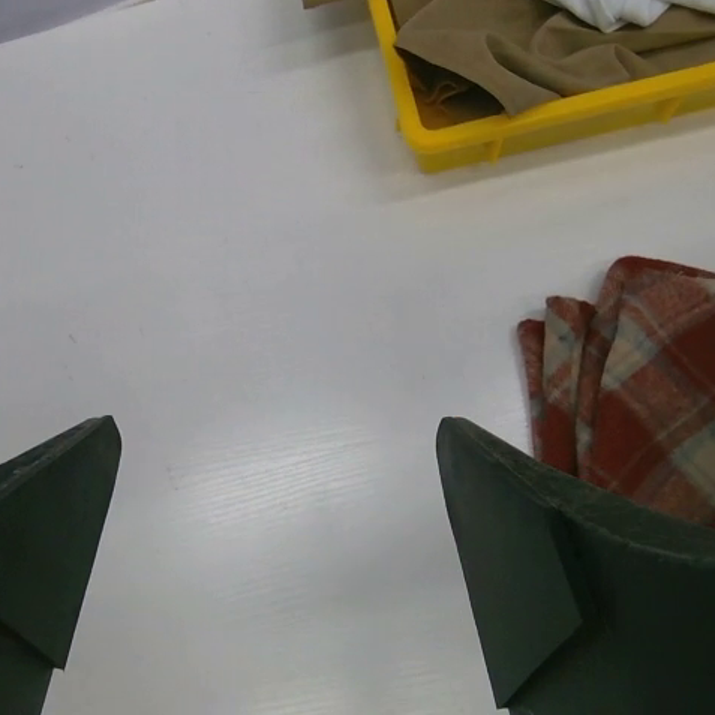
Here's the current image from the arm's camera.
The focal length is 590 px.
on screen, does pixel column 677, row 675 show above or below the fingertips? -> Below
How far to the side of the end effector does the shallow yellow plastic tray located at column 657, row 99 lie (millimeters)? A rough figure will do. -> Right: 238 millimeters
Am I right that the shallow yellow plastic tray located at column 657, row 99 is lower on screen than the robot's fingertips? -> No
